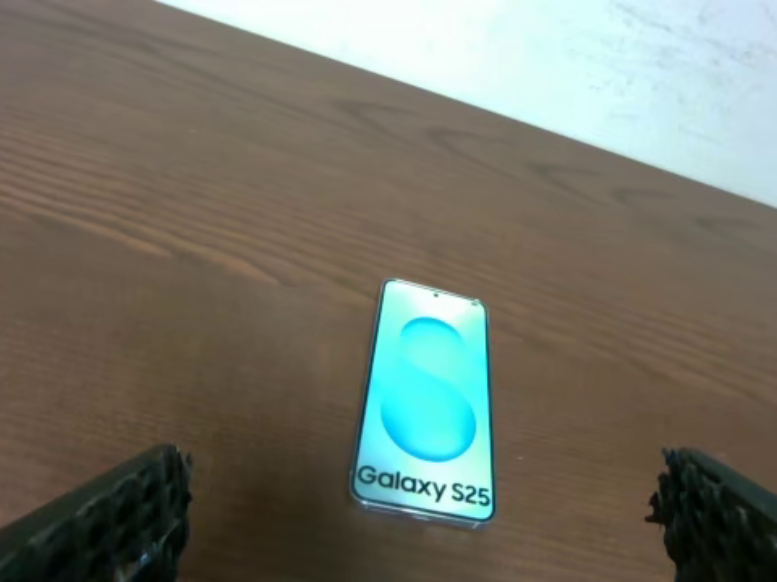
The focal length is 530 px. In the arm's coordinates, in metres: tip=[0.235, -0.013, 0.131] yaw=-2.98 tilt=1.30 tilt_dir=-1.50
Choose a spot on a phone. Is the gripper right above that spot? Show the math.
Phone: at (423, 401)
Where the gripper would land: below the image
Offset right in the image ~ 0.044 m
Offset up in the image ~ 0.116 m
Image right, in the arm's axes = (cos(yaw), sin(yaw)) = (cos(-2.98), sin(-2.98)) = (-0.987, -0.161)
Image up, in the arm's axes = (-sin(yaw), cos(yaw)) = (0.161, -0.987)
Move = offset right * image right + offset up * image up = 0.044 * (-0.987, -0.161) + 0.116 * (0.161, -0.987) = (-0.025, -0.122) m
Target = tip + move = (0.235, -0.013) + (-0.025, -0.122) = (0.210, -0.135) m
Length of the move = sqrt((-0.025)**2 + (-0.122)**2) = 0.125 m
Lined up (within 0.02 m)? 0.125 >= 0.02, so no
